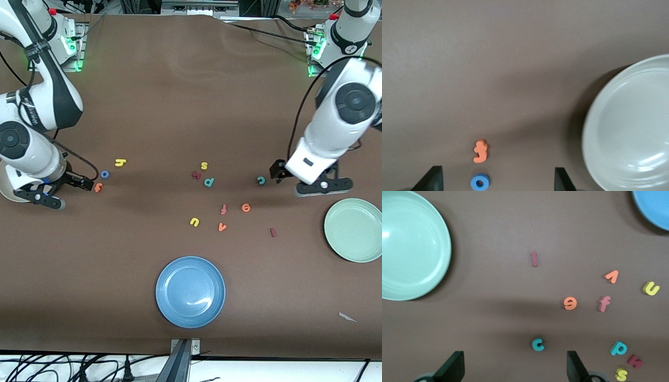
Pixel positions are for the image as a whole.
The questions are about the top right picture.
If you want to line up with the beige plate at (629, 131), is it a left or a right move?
right
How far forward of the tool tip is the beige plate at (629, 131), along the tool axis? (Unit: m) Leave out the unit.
0.093
